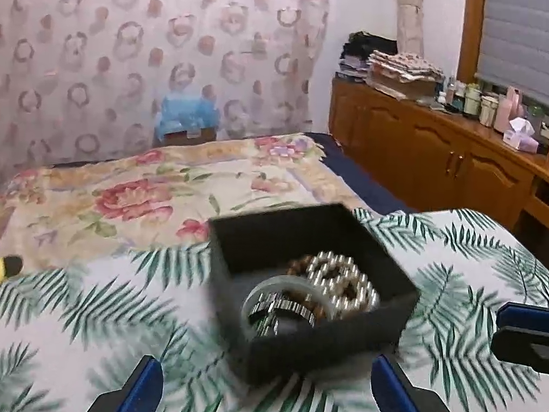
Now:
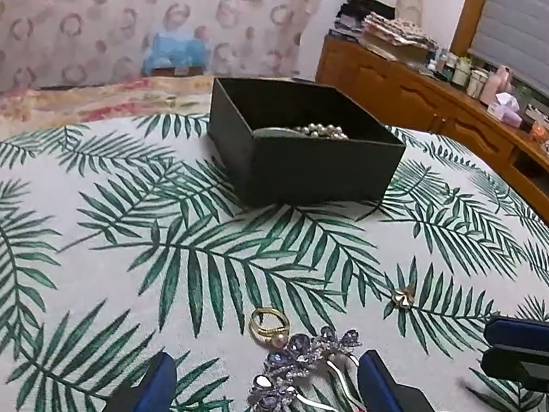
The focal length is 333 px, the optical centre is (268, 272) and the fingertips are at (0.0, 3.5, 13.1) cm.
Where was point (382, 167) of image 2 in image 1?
[395, 320]
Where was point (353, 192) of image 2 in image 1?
[365, 346]
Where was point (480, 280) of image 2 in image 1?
out of view
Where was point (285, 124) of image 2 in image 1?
[290, 257]
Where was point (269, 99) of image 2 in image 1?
[271, 233]
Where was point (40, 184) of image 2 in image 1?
[48, 354]
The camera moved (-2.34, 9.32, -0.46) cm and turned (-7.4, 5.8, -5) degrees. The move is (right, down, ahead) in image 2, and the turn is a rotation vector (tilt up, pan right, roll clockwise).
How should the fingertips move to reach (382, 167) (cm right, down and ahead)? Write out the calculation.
In image 1: (395, 320)
Lens distortion: too large to triangulate
Depth ~ 24.2 cm
Right of the camera ~ 9.0 cm
Down from the camera ~ -8.2 cm
From the fingertips = (right, down, depth) - fingertips = (9.0, -8.2, 24.2) - (0.0, 3.5, 13.1) = (9.0, -11.7, 11.1) cm
Between the fingers? no
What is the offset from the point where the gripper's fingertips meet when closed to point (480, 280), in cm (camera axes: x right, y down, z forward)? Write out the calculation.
In image 1: out of view, so can't triangulate
Depth ~ 23.1 cm
Right of the camera ~ 17.2 cm
Down from the camera ~ 0.7 cm
From the fingertips = (right, down, depth) - fingertips = (17.2, 0.7, 23.1) - (0.0, 3.5, 13.1) = (17.2, -2.8, 10.0) cm
Between the fingers? no
